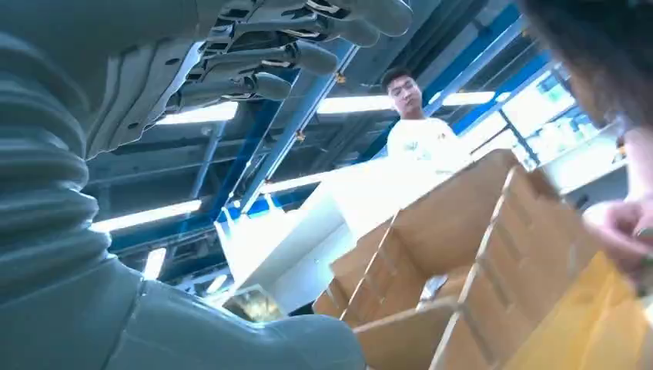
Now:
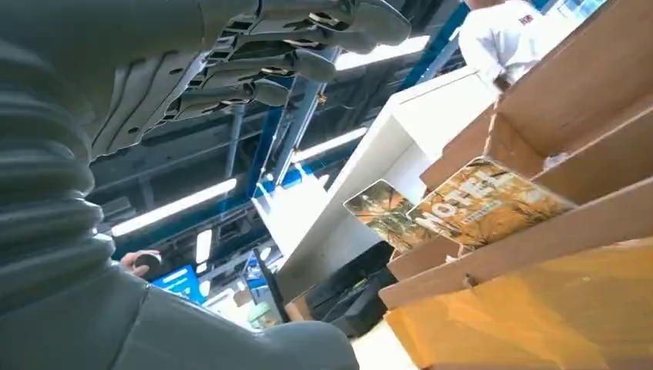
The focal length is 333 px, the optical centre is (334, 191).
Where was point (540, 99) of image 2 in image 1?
[424, 228]
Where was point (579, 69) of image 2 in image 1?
[453, 212]
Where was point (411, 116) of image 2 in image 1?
[347, 196]
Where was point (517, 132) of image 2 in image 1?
[406, 249]
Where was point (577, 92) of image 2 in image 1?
[451, 230]
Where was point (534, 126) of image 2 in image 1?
[419, 249]
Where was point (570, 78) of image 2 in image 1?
[446, 216]
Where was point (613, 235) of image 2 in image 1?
out of view
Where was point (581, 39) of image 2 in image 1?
[455, 188]
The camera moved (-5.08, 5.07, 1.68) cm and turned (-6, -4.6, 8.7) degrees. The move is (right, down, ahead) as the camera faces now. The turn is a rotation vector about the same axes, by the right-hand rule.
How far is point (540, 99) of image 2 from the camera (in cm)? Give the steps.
Match in image 1: (424, 228)
Lens distortion: small
With the camera's turn undone = (424, 228) rotated by (6, 4.6, -8.7) degrees = (455, 177)
Parallax in x = 455 − 540 = -85 px
Pixels from centre = 455 − 334 = 121 px
Depth = (focal length × move right − pixels from centre × move ahead) / parallax = (333 × (-5.08) − 121 × 1.68) / (-85) = (-1691.64 − 203.28) / (-85) = -1894.92 / (-85) = 22.3 cm
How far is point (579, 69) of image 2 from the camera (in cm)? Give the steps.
Match in image 1: (453, 212)
Lens distortion: small
With the camera's turn undone = (453, 212) rotated by (6, 4.6, -8.7) degrees = (483, 156)
Parallax in x = 483 − 579 = -96 px
Pixels from centre = 483 − 334 = 149 px
Depth = (focal length × move right − pixels from centre × move ahead) / parallax = (333 × (-5.08) − 149 × 1.68) / (-96) = (-1691.64 − 250.32) / (-96) = -1941.96 / (-96) = 20.2 cm
